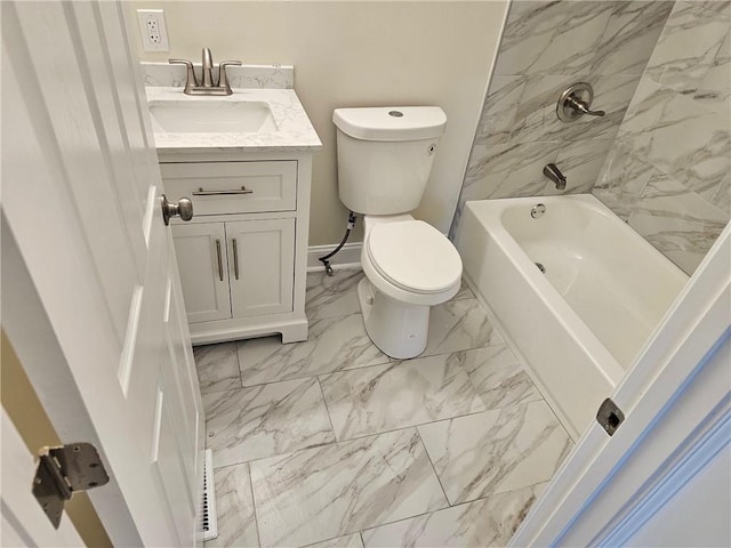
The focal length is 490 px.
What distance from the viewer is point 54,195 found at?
1.27 ft

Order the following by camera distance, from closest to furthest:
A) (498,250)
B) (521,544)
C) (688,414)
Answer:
(688,414)
(521,544)
(498,250)

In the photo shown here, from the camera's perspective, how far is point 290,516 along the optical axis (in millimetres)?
1405

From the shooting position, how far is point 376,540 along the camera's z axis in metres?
1.38

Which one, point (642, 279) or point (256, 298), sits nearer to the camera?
point (256, 298)

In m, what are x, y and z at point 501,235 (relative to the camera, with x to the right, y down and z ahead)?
(0.58, -0.16, 2.09)

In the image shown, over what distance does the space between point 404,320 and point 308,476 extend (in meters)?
0.64

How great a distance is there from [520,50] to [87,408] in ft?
6.30

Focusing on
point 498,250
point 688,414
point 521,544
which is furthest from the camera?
point 498,250

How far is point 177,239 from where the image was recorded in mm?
1527

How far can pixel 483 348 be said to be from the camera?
6.57 feet

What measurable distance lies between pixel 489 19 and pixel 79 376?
184 cm

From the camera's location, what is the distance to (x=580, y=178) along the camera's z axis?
236 centimetres

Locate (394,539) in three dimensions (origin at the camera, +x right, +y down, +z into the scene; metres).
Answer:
(0.08, 0.75, 1.38)

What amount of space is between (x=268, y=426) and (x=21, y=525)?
1272 mm

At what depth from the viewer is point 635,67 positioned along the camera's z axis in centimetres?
205

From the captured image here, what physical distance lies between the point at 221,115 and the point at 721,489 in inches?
63.5

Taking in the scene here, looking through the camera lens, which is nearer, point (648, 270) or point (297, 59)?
point (297, 59)

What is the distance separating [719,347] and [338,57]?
1542 millimetres

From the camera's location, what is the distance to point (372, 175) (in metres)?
1.85

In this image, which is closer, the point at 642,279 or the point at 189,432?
the point at 189,432

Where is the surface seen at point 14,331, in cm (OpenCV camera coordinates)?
(-25, 4, 35)

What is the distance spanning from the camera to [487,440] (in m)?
1.66
